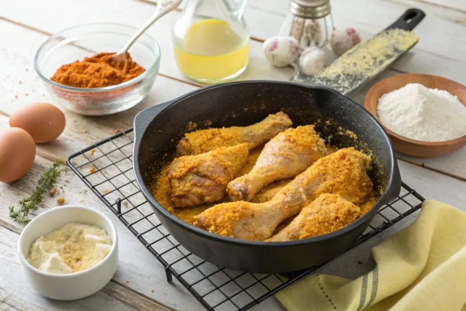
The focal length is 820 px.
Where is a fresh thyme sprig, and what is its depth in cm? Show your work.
Pixel: (36, 195)
Edges: (15, 221), (59, 161)
Span in pixels = √((59 − 15)² + (221 − 161)²) = 74 px
True span ≈ 7.4 cm
Depth = focal length × true span / span in pixels = 820 × 7.4 / 74 = 82.0 cm
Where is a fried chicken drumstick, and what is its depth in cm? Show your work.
Pixel: (293, 196)
Edges: (200, 227), (370, 166)
Span in pixels = √((370 − 200)² + (227 − 166)²) = 181 px
True span ≈ 16.4 cm
Depth = focal length × true span / span in pixels = 820 × 16.4 / 181 = 74.3 cm
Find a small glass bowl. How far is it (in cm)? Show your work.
Pixel: (90, 47)
Edges: (34, 64), (158, 69)
Span in pixels = √((158 − 34)² + (69 − 64)²) = 124 px
True span ≈ 14.8 cm
Depth = focal length × true span / span in pixels = 820 × 14.8 / 124 = 97.9 cm
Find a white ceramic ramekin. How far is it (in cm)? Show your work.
Pixel: (72, 279)
Edges: (57, 207), (79, 298)
Span in pixels = √((79 − 57)² + (298 − 207)²) = 94 px
True span ≈ 8.1 cm
Depth = focal length × true span / span in pixels = 820 × 8.1 / 94 = 70.7 cm
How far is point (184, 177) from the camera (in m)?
0.76
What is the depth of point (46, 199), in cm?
81.3
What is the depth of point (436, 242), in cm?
73.7
